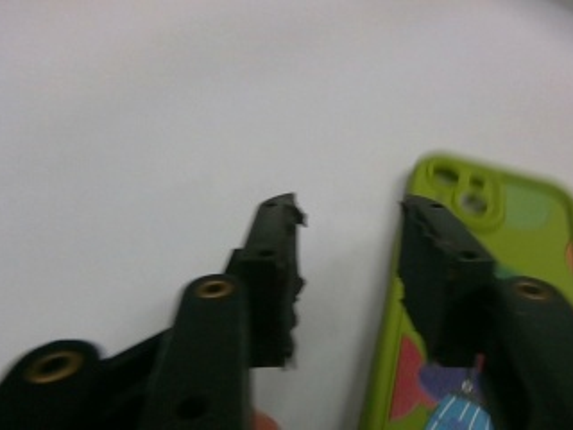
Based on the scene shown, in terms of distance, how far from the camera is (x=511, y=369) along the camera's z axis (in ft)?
0.195

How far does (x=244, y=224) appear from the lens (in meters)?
0.171

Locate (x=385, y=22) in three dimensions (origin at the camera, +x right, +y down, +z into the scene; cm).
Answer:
(7.3, -14.1, 28.0)

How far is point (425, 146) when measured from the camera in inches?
7.94

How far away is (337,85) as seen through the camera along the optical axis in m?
0.232

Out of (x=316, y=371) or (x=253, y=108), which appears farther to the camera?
(x=253, y=108)

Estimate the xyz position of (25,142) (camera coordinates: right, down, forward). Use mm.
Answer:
(-128, -36, 200)

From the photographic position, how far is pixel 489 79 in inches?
9.40

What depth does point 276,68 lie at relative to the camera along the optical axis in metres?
0.242

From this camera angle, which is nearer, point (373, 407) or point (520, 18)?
point (373, 407)

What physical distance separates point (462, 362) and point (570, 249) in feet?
0.355

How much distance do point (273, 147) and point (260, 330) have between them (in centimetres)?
13.2

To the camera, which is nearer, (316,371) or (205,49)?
(316,371)

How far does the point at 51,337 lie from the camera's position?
141 millimetres

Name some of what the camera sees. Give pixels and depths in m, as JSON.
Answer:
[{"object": "phone", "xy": [525, 223], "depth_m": 0.159}]

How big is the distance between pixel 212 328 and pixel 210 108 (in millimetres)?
175

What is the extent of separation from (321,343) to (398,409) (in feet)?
0.113

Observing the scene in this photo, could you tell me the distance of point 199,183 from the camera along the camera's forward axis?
0.606ft
